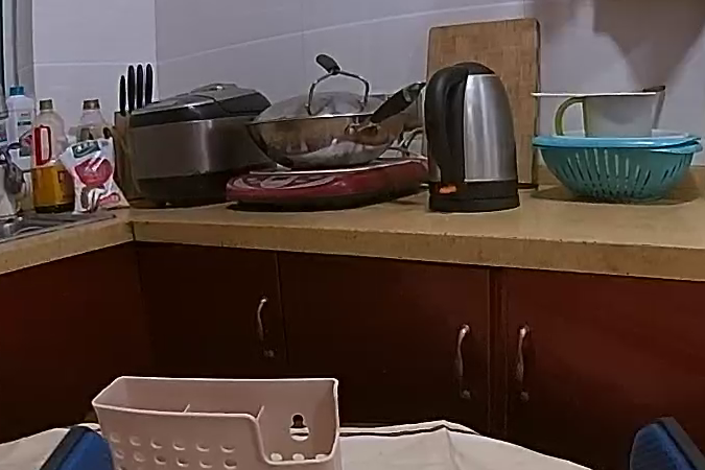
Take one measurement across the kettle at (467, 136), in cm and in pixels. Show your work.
Physical size ≈ 14.2 cm
Edge pixels: (426, 139), (514, 134)
Size in the image = sqrt((514 - 426)^2 + (139 - 134)^2) = 88 px
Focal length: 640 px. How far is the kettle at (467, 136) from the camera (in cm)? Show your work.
Depth = focal length * physical size / size in the image = 640 * 14.2 / 88 = 103.3 cm
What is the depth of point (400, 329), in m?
0.897
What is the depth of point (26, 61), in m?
1.523
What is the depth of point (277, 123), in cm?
117.7
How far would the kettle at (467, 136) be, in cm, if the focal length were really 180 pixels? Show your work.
Depth = focal length * physical size / size in the image = 180 * 14.2 / 88 = 29.0 cm
